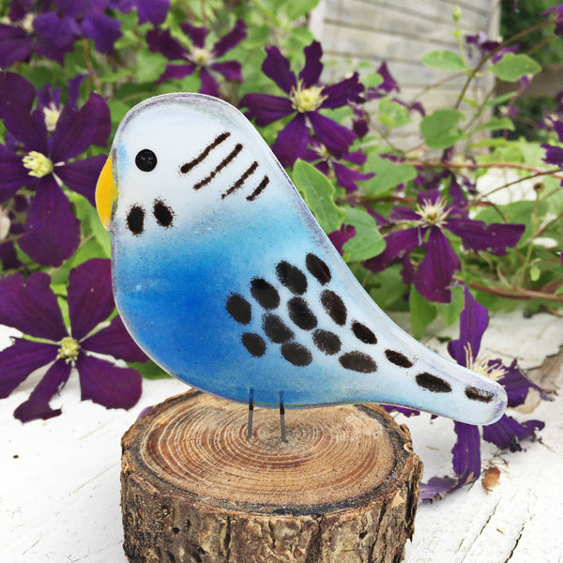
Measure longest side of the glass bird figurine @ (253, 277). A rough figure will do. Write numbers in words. ten centimetres
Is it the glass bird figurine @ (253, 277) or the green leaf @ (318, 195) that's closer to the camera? the glass bird figurine
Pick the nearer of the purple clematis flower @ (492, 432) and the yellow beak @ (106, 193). the yellow beak
